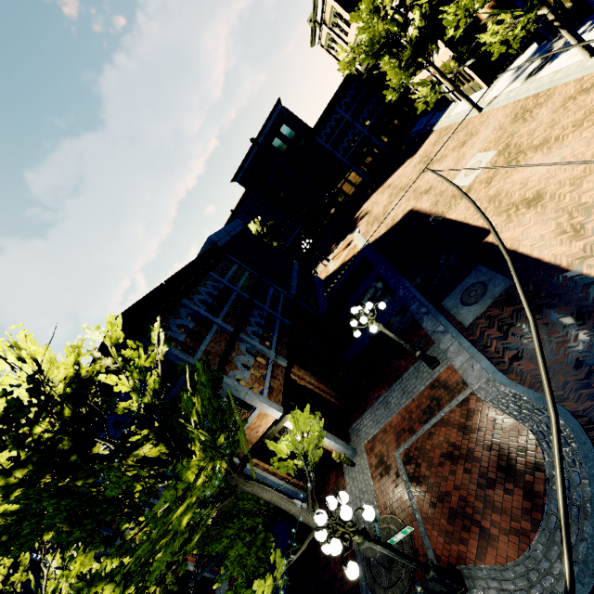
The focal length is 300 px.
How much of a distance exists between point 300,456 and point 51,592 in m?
7.72

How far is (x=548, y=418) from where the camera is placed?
6641 millimetres

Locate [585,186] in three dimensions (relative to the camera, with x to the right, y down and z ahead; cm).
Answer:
(910, -350, 938)

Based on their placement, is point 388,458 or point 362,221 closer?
point 388,458

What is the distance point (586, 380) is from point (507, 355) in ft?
6.49

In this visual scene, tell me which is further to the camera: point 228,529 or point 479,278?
point 479,278

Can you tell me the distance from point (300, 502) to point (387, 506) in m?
4.28

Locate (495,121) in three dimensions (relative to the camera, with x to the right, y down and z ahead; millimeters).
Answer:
(11655, -10345, 17469)

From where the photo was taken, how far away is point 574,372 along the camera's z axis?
22.1 feet

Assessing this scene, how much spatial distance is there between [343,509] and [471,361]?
20.2ft

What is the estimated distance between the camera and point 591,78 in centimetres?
1209

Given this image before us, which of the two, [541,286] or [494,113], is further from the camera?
[494,113]

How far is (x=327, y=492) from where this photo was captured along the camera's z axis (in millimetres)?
11523

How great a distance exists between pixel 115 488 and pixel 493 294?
11381mm

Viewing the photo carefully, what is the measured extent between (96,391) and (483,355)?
41.8 feet

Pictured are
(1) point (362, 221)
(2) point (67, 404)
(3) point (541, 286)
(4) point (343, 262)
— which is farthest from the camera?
(1) point (362, 221)

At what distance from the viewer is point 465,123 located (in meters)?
21.3

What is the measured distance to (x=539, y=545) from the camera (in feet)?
18.4

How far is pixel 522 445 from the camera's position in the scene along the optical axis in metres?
6.79

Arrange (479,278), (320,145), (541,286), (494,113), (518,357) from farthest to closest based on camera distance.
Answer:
(320,145) → (494,113) → (479,278) → (541,286) → (518,357)

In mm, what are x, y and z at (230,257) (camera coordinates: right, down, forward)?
(-4399, -2615, 19688)

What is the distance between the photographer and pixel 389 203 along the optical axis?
86.1ft

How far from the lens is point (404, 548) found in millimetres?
7656
